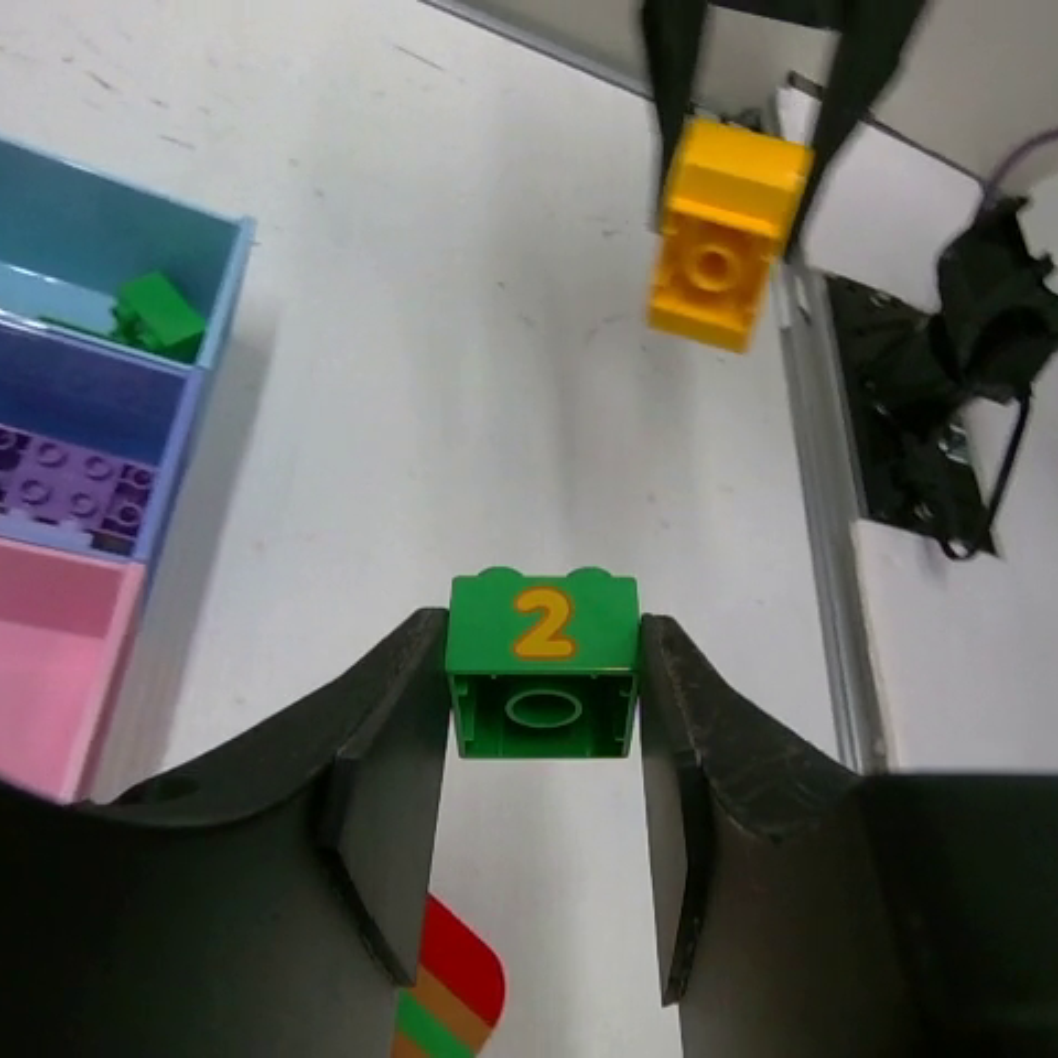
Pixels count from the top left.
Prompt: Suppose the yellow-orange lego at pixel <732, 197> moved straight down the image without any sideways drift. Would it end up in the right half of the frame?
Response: Yes.

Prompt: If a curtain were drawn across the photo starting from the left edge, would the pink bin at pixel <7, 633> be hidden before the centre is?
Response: Yes.

